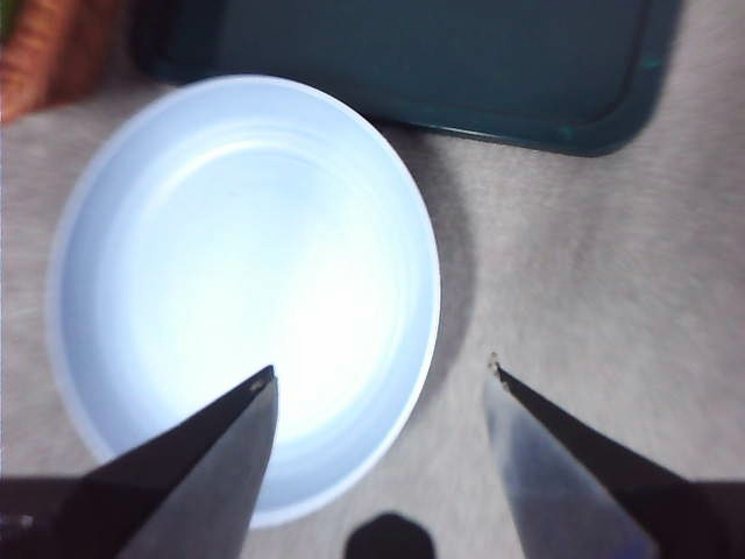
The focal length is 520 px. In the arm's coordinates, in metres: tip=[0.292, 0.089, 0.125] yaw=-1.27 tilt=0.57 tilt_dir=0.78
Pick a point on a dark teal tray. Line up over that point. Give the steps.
Dark teal tray: pixel (544, 75)
Where the gripper would land: (454, 377)
Offset right in the picture ≈ 0.040 m
Offset up in the picture ≈ 0.130 m
Picture right, in the arm's axes = (cos(yaw), sin(yaw)) = (cos(-1.27), sin(-1.27)) = (0.296, -0.955)
Picture up, in the arm's axes = (-sin(yaw), cos(yaw)) = (0.955, 0.296)
Move = offset right × picture right + offset up × picture up = 0.040 × (0.296, -0.955) + 0.130 × (0.955, 0.296) = (0.136, 0.000) m
Goal = tip + move = (0.292, 0.089) + (0.136, 0.000) = (0.428, 0.089) m
Distance to move = √(0.136² + 0.000²) = 0.136 m
Already lined up (within 0.02 m)? 0.136 ≥ 0.02, so no
